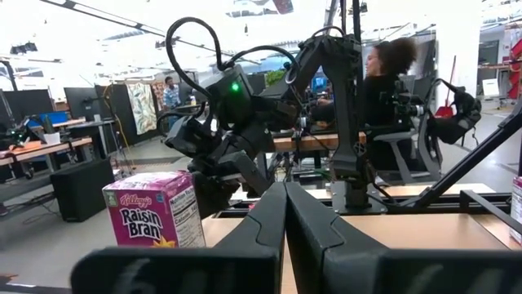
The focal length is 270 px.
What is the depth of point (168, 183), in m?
0.225
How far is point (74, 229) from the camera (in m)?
2.674
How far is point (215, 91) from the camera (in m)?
0.348
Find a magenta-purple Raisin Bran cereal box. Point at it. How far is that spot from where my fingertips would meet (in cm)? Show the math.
Where the fingertips would meet: at (287, 195), depth ≈ 11.0 cm
Magenta-purple Raisin Bran cereal box: at (151, 197), depth ≈ 22.1 cm
Ahead = object depth − fingertip depth = 22.1 − 11.0 = 11.1 cm
Right of the fingertips ≈ -10.3 cm
Down from the fingertips ≈ 2.1 cm
Total distance = √(ahead² + right² + down²) = √(11.1² + (-10.3)² + 2.1²) = 15.3 cm
